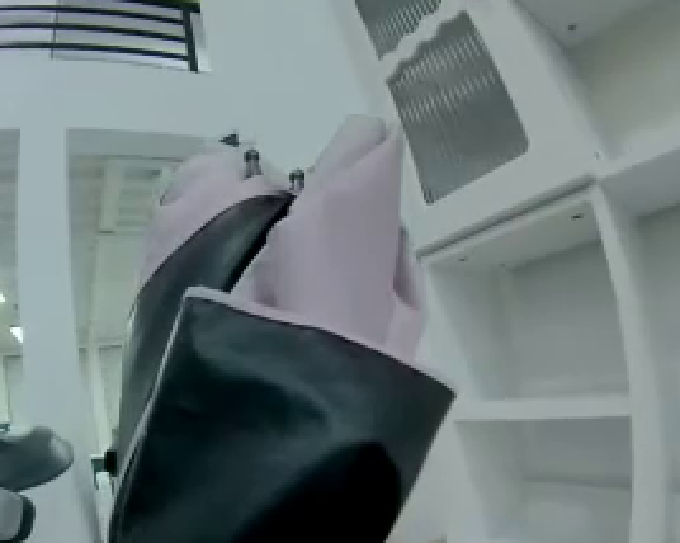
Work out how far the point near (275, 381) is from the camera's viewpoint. 7.2 cm from the camera.
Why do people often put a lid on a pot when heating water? The lid keeps heat in, so the water boils sooner.
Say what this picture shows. A black, leather-like item that looks like an open bag, with pale pink material inside, is seen close up in front of white shelving.
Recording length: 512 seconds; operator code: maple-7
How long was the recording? 512 seconds
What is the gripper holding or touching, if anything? Nothing that can be clearly seen
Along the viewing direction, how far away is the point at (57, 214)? 136.4 cm, roughly.
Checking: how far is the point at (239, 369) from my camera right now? The depth is 7.0 cm.
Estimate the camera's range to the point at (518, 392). Approximately 75.3 cm.
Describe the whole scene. A shiny black bag-like object with pale pink material showing at its top fills the middle of the view. To the right are empty white shelves below a white unit with grey ribbed panels, and a dark railing is visible at the upper left. A rounded grey part pokes in at the lower left edge.
